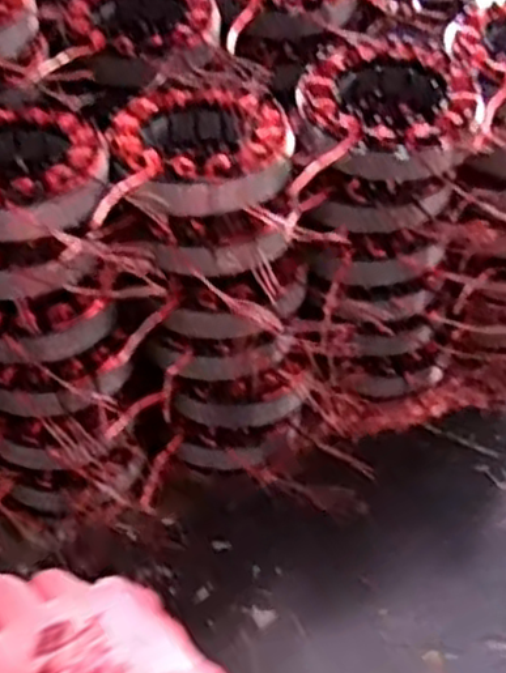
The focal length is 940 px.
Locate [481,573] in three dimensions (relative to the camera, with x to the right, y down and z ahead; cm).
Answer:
(11.6, 12.1, 49.6)

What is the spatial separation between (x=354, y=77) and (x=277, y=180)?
86 mm

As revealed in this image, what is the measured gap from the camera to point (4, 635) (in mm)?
340

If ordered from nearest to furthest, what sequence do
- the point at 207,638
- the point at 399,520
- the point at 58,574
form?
1. the point at 58,574
2. the point at 207,638
3. the point at 399,520

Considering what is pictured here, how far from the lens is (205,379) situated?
1.563 ft

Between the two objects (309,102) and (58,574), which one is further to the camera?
(309,102)

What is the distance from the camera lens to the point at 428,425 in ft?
1.826

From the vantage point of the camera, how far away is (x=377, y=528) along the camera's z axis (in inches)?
19.73

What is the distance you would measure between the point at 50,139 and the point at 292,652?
272 mm

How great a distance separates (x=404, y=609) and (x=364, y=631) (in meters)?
0.025

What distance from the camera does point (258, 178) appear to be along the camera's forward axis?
0.426 m

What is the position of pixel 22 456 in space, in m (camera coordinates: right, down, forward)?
(-0.117, 0.061, 0.468)

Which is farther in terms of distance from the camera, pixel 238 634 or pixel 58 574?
pixel 238 634

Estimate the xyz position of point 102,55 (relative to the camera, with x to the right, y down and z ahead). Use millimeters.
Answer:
(-82, -153, 501)

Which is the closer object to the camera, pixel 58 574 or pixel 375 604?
pixel 58 574

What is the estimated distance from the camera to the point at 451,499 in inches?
20.65

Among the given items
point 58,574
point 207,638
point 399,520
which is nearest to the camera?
point 58,574

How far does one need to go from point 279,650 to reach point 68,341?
0.586 ft

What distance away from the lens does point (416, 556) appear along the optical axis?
0.498 meters

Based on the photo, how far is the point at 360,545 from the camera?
0.493 m

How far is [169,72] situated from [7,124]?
0.094 m

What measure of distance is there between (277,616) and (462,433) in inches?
6.42

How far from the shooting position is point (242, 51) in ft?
1.849
